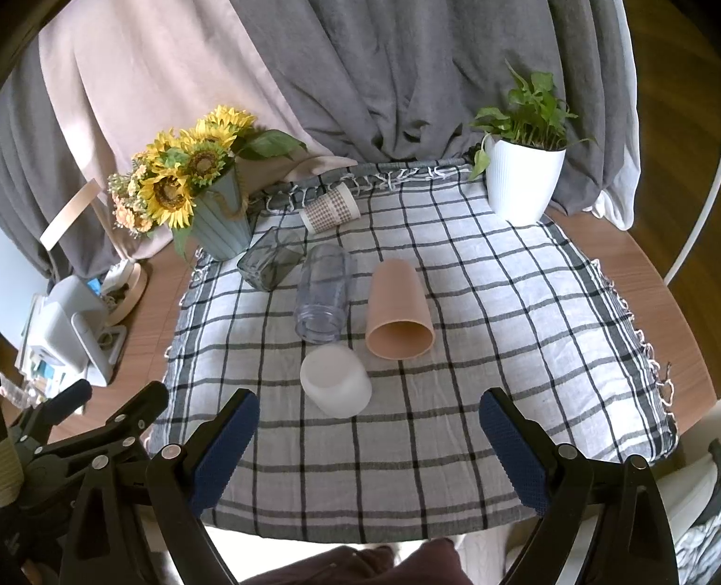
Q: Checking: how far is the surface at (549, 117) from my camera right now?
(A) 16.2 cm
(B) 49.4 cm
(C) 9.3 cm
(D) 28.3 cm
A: D
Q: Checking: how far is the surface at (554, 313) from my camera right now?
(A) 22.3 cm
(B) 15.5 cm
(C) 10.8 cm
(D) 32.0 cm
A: D
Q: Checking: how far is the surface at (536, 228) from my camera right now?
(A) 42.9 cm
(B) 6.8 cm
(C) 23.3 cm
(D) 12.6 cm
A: A
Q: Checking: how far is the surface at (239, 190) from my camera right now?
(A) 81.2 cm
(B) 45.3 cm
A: B
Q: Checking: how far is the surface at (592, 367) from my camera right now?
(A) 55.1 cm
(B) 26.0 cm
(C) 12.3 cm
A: B
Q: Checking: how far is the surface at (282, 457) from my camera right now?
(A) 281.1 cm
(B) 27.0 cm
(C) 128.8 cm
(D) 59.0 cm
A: B
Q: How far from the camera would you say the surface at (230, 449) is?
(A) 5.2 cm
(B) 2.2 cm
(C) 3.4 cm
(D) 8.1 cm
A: D
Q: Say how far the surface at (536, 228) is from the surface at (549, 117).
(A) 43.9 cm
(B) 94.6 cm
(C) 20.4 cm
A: C
